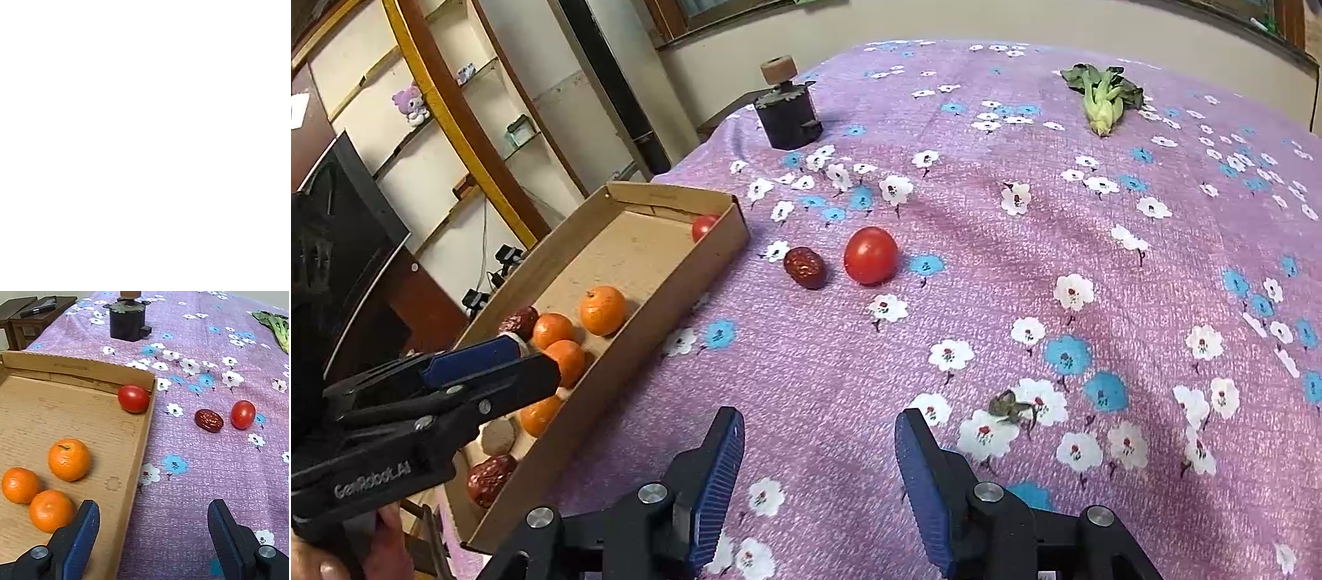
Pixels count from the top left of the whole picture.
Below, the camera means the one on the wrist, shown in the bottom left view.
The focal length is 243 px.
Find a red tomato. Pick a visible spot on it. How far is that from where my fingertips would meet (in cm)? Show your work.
Where the fingertips would meet: pixel (152, 505), depth ≈ 13.1 cm
Red tomato: pixel (134, 399), depth ≈ 24.4 cm
Forward = object depth − fingertip depth = 24.4 − 13.1 = 11.3 cm
Right of the fingertips ≈ -1.9 cm
Down from the fingertips ≈ -7.9 cm
Total distance = √(forward² + right² + down²) = √(11.3² + (-1.9)² + (-7.9)²) = 13.9 cm
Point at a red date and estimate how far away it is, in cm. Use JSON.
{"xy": [209, 420], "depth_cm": 24.9}
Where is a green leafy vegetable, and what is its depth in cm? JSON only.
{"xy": [279, 330], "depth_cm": 42.9}
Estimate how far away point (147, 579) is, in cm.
16.2
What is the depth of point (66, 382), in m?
0.275
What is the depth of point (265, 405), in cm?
28.5
